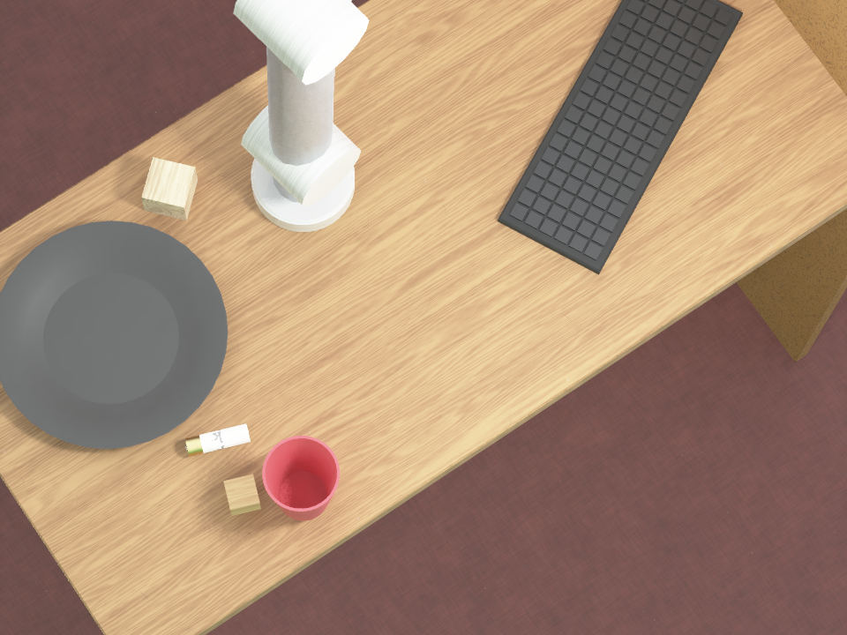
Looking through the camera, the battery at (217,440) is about 3.09 meters away.
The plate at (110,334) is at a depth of 3.13 meters.
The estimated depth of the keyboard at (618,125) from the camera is 3.20 meters.
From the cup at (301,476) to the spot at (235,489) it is 0.08 meters.
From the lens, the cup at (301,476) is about 3.10 meters away.
